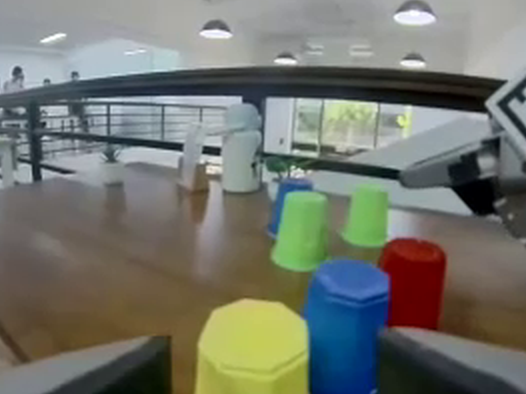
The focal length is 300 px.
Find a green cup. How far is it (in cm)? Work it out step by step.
Pixel: (303, 225)
Edges: (279, 226), (326, 235)
Size in the image = √((326 − 279)² + (235 − 226)²) = 48 px
Actual size ≈ 5.4 cm
Depth = focal length × actual size / size in the image = 300 × 5.4 / 48 = 33.8 cm
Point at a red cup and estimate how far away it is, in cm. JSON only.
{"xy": [415, 265], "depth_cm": 19.7}
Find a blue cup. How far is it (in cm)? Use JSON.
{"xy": [347, 305], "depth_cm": 15.4}
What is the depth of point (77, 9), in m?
3.552
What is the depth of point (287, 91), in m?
0.729
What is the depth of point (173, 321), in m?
0.235
